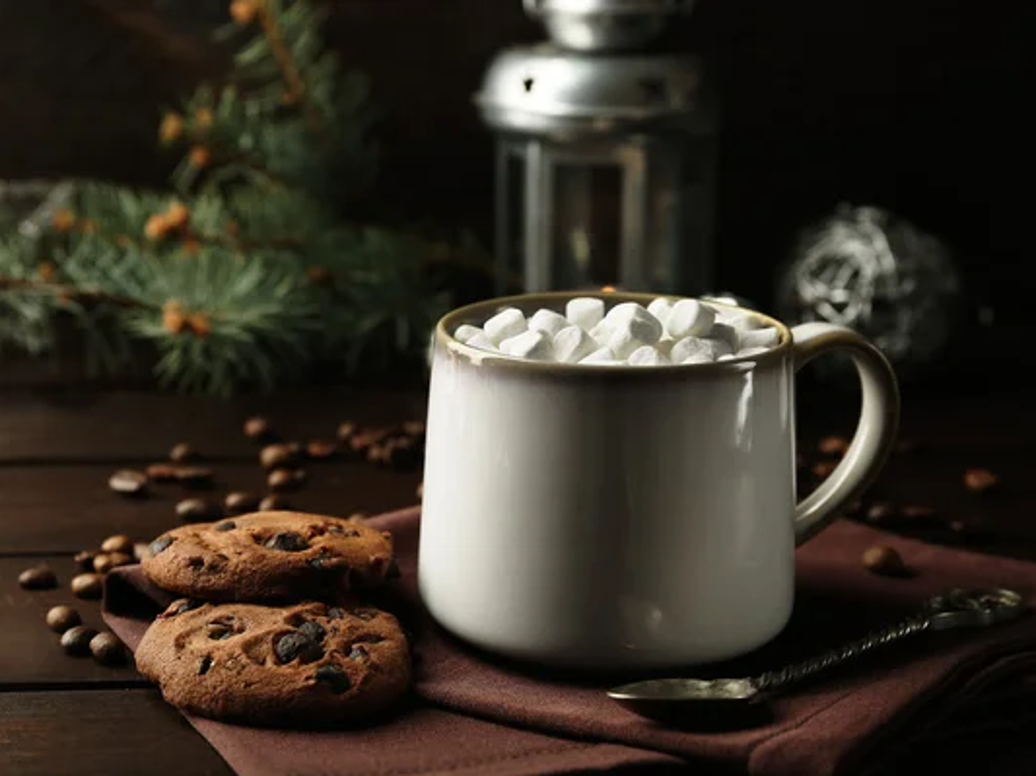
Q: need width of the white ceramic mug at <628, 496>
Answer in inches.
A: 3.6 in
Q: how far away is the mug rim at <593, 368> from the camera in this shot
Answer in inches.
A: 23.1 in
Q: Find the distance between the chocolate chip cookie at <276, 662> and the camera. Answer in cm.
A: 59.3 cm
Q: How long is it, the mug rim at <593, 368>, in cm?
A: 9.1 cm
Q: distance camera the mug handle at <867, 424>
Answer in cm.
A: 64.7 cm
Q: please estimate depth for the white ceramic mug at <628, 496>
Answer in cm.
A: 59.2 cm
